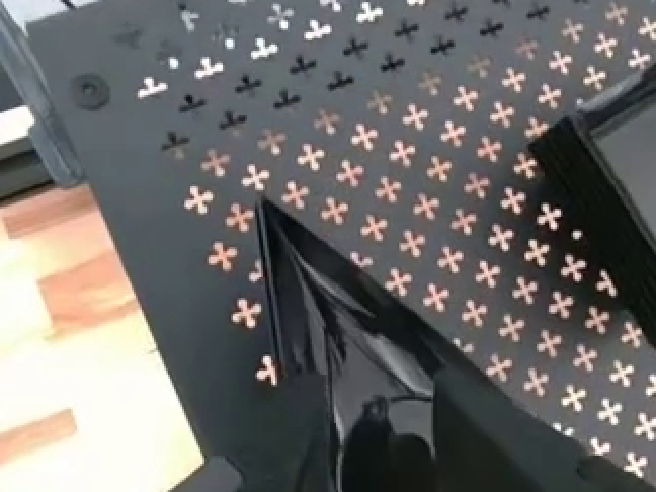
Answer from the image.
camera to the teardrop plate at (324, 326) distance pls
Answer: 16.1 centimeters
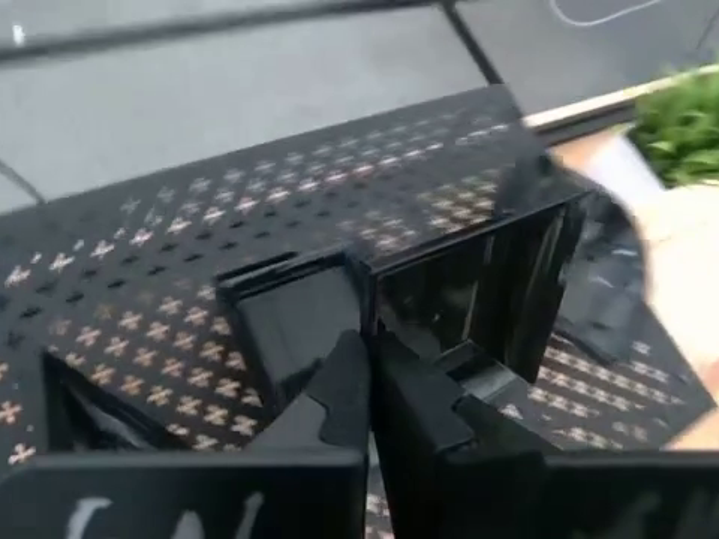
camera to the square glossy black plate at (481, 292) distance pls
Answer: 12.8 centimeters
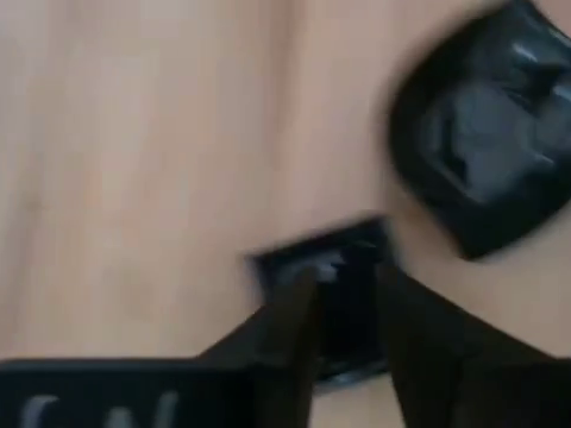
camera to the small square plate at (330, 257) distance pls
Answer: 16.5 centimeters
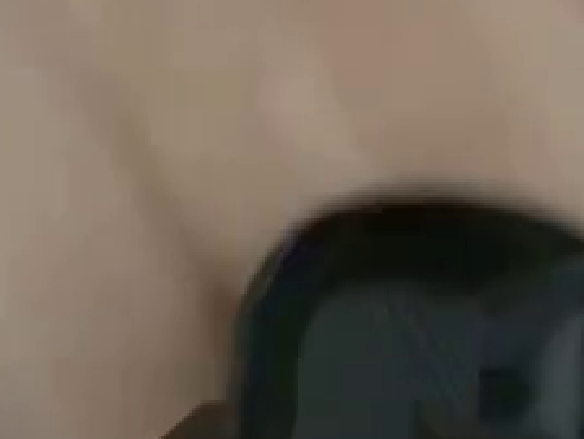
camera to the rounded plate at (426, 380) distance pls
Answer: 18.1 centimeters
